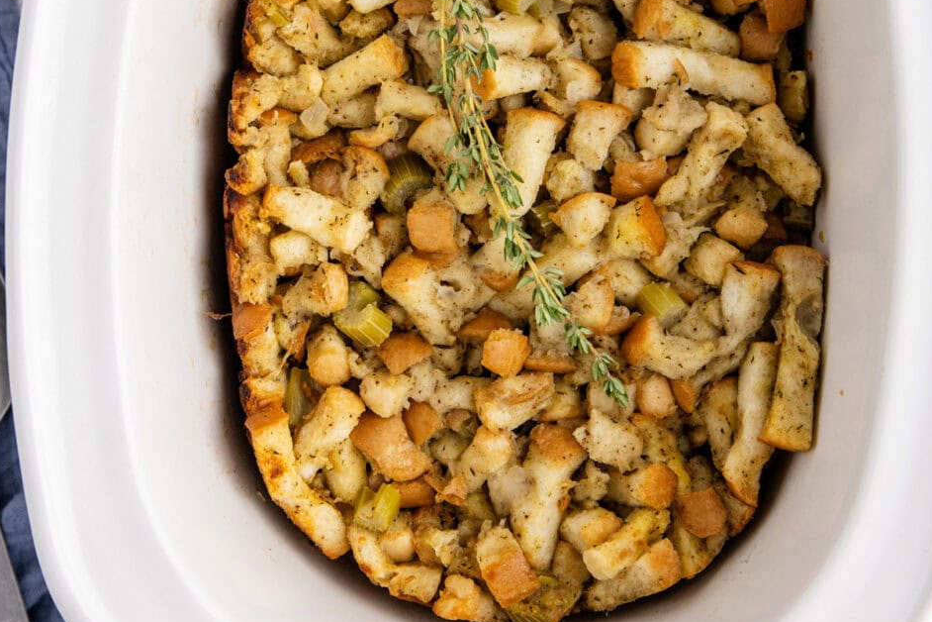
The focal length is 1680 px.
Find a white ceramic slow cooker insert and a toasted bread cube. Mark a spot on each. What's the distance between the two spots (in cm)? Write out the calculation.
White ceramic slow cooker insert: at (155, 155), depth ≈ 44.8 cm
Toasted bread cube: at (796, 348), depth ≈ 45.1 cm
Offset across the image ≈ 17.9 cm
Depth offset = 45.1 − 44.8 = 0.3 cm
Distance = √(offset across the image² + depth offset²) = √(17.9² + 0.3²) = 17.9 cm
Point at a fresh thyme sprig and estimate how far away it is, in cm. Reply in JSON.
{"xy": [495, 169], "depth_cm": 45.0}
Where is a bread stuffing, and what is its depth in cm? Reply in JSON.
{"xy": [524, 192], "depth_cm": 45.9}
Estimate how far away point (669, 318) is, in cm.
46.8
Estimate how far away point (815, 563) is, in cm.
42.3
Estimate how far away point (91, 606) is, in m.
0.421
